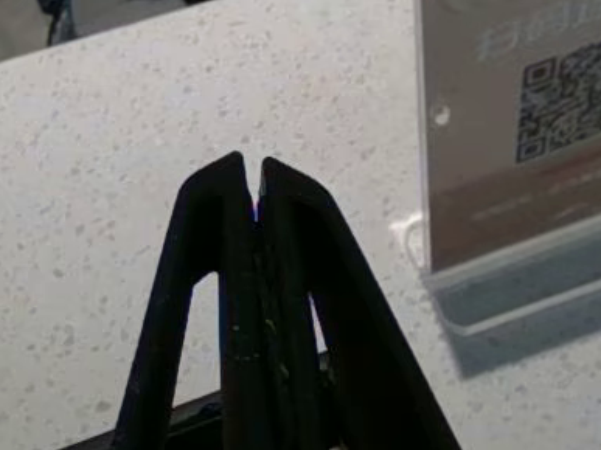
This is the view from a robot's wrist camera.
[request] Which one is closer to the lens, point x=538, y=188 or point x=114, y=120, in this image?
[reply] point x=538, y=188
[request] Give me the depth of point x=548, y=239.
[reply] about 359 millimetres
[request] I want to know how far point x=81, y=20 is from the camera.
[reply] about 1277 millimetres
